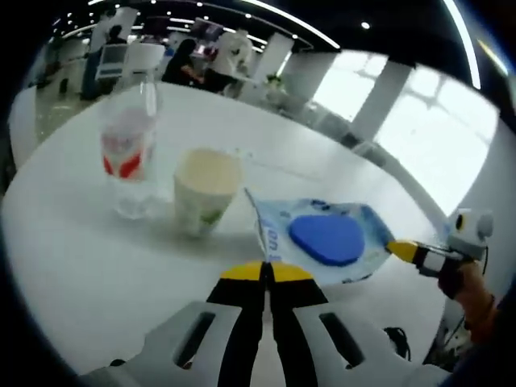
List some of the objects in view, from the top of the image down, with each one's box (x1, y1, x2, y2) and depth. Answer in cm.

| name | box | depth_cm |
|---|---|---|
| green potted plant | [266, 74, 283, 89] | 264.6 |
| paper cup | [174, 149, 241, 237] | 14.0 |

